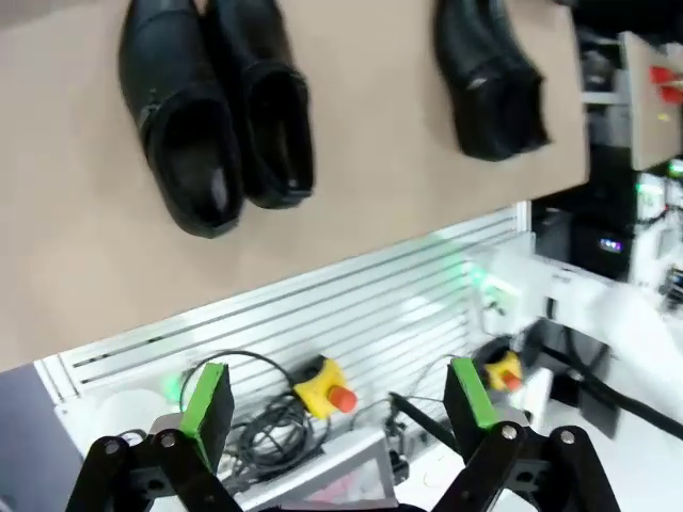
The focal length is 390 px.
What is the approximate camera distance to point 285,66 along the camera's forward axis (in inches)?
11.47

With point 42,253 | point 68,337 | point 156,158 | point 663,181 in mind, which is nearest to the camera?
point 156,158

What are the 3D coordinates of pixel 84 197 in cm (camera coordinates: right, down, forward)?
(-24.6, -6.1, 31.1)

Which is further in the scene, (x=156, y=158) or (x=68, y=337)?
(x=68, y=337)

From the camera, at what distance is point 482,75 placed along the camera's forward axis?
0.45m

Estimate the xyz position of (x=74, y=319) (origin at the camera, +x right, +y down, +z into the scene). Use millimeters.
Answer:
(-274, 59, 328)

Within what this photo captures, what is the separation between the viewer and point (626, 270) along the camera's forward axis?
145.6 cm

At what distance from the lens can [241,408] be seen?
0.61 m

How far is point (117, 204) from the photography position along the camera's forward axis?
1.086 feet

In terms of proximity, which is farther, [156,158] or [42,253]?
[42,253]

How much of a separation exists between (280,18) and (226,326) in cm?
42.9

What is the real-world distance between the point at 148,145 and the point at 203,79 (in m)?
0.07

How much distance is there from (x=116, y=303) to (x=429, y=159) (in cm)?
42.9

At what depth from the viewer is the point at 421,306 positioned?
75.9cm

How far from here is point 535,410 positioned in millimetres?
1040

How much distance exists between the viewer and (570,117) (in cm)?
68.8

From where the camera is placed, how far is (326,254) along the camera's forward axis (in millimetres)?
463

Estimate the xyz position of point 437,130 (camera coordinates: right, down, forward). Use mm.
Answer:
(134, -183, 509)

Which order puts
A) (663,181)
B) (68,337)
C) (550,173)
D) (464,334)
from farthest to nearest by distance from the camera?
(663,181) → (464,334) → (550,173) → (68,337)

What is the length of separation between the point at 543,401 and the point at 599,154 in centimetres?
124.9

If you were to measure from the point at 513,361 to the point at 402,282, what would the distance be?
1.312ft

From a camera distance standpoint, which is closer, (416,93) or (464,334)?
(416,93)

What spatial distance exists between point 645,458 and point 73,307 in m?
2.64
